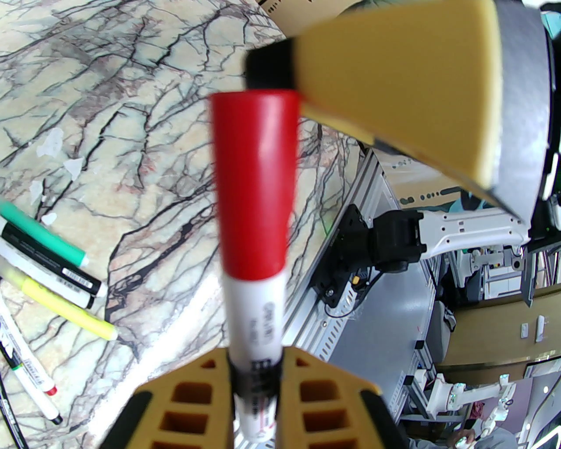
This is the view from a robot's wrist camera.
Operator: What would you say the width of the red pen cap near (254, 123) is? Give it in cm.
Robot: 1.4 centimeters, roughly.
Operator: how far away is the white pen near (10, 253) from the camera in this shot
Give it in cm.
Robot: It's roughly 17.3 centimeters from the lens.
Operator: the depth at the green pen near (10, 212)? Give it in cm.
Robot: Depth: 17.9 centimeters.
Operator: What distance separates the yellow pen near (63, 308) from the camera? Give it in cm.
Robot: 19.7 centimeters, roughly.
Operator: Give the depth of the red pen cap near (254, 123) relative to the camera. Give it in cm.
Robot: Roughly 4.4 centimeters.
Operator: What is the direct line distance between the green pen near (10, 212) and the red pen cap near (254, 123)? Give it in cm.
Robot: Approximately 24.9 centimeters.
